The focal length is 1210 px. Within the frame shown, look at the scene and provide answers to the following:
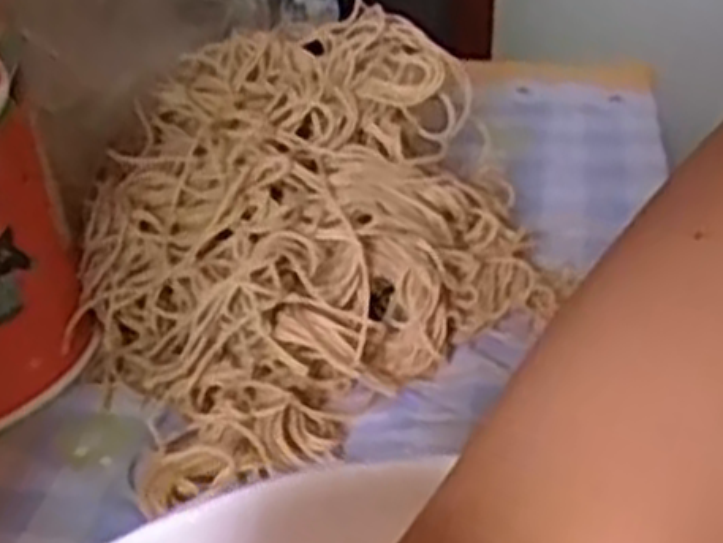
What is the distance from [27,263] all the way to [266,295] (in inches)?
3.72

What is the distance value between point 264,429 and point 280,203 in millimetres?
91

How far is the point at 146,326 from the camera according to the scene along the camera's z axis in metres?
0.476

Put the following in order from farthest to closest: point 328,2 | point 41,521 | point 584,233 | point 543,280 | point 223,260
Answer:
1. point 328,2
2. point 584,233
3. point 543,280
4. point 223,260
5. point 41,521

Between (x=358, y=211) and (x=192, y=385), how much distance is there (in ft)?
0.299

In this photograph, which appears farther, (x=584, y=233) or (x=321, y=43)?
(x=584, y=233)

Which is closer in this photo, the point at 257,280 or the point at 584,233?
the point at 257,280

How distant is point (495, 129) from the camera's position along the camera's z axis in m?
0.689

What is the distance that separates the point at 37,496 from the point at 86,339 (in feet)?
0.259

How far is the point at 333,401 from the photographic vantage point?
1.525 ft

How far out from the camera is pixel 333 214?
0.456m

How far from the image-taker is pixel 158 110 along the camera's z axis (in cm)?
51.6

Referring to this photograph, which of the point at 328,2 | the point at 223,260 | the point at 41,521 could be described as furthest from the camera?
the point at 328,2

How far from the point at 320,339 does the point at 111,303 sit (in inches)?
3.61

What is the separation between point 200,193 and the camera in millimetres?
477

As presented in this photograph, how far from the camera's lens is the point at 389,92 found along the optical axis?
0.514 metres

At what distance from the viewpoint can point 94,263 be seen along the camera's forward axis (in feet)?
1.587

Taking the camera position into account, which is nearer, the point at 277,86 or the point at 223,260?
the point at 223,260

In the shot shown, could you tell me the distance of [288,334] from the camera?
1.462 ft

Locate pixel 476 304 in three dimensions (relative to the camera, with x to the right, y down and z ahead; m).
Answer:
(0.047, 0.014, 0.499)

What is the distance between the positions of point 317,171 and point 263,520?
0.277m

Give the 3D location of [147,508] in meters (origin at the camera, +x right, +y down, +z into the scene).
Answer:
(-0.072, 0.080, 0.407)

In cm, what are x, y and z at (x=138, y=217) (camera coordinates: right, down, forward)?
(-8.8, -2.1, 47.5)
